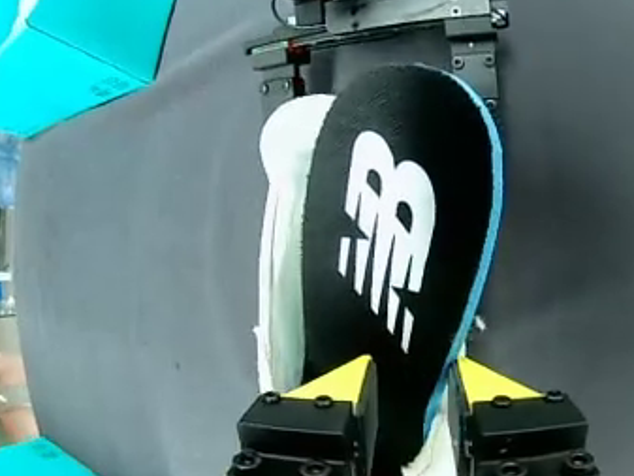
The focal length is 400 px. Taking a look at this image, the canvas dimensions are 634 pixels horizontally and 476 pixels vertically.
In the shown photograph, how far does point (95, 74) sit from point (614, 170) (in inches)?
15.25

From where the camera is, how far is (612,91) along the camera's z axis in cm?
16.8

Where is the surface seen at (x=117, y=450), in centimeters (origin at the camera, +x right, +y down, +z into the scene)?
(-22.3, 21.8, 33.6)

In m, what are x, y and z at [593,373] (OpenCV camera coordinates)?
(0.146, 0.080, 0.170)

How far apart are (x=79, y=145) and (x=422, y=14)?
1.216 feet

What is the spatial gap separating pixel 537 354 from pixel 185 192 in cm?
25.8

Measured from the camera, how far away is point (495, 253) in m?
0.20

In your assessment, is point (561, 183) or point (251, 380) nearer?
point (561, 183)

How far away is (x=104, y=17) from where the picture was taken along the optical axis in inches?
9.92

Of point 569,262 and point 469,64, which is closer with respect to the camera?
point 469,64

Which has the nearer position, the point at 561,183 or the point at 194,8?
the point at 561,183

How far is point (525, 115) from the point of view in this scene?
0.626 feet

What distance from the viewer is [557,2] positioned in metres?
0.18

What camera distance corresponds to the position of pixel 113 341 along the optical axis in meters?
0.33

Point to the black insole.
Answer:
(396, 219)

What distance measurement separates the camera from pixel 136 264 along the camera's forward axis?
0.31 m

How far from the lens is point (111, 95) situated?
328 millimetres

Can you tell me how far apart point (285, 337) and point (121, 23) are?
0.29 m
